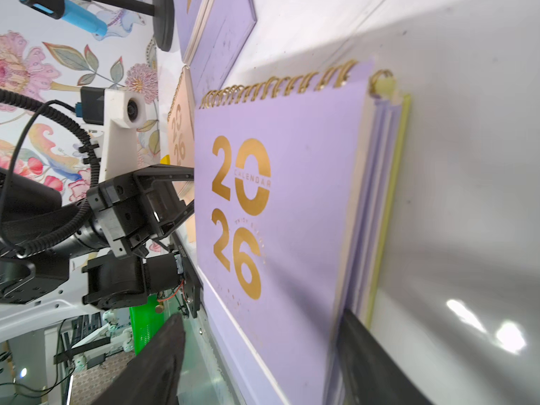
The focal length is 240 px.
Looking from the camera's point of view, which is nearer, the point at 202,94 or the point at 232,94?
the point at 232,94

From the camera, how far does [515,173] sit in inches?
2.87

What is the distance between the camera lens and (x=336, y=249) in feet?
0.28

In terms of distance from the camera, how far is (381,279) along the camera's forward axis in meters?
0.11

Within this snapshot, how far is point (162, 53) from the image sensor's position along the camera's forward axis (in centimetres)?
47.6

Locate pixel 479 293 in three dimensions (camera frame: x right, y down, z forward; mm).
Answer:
(70, 29, 84)

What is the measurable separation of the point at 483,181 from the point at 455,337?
0.176 ft

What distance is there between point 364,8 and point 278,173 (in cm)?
7.8

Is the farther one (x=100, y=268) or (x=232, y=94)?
(x=100, y=268)

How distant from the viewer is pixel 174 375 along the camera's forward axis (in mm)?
85

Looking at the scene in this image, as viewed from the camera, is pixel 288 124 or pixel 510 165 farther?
pixel 288 124

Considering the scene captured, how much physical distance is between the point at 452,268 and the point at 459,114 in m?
0.05

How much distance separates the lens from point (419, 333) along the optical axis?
0.10 meters

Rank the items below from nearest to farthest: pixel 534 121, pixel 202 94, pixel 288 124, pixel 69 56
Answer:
pixel 534 121
pixel 288 124
pixel 202 94
pixel 69 56

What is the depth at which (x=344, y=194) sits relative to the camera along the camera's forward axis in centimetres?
8.2

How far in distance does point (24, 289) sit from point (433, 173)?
349 mm

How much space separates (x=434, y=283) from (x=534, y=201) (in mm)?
40

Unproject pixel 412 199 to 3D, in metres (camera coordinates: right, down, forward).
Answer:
(0.057, -0.001, 0.098)

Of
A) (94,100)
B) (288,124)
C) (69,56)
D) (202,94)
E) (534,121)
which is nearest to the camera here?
(534,121)

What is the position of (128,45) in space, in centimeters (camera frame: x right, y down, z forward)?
(-35.2, -36.3, 56.4)

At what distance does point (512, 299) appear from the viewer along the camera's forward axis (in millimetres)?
77

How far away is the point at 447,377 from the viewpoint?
95 millimetres

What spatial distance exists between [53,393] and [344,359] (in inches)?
34.96
